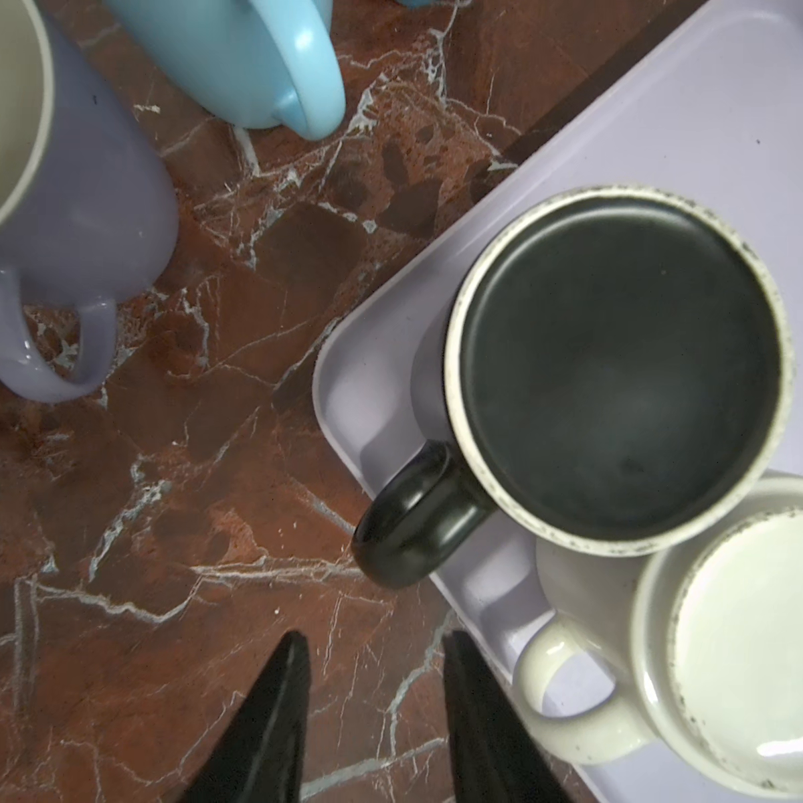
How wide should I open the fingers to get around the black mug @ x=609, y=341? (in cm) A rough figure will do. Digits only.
7
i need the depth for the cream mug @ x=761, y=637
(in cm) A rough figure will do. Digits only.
12
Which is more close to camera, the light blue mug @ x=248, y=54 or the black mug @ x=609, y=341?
black mug
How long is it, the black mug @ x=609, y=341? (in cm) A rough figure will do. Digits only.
12
